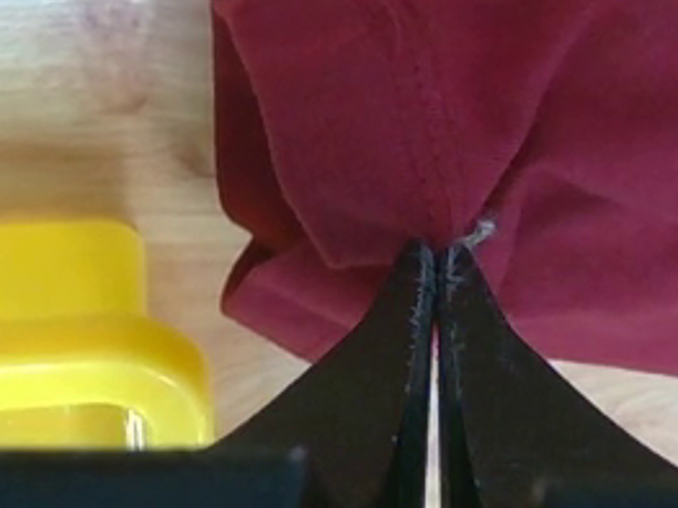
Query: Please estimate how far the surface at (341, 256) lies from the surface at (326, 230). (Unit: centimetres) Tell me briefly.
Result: My estimate is 0.4 cm.
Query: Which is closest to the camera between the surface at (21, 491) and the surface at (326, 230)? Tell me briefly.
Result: That's the surface at (21, 491).
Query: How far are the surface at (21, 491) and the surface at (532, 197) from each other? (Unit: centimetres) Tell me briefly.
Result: The distance is about 17.8 cm.
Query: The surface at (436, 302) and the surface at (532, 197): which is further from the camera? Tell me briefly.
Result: The surface at (532, 197) lies farther out.
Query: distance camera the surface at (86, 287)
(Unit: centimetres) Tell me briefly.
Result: Maybe 20.8 cm.
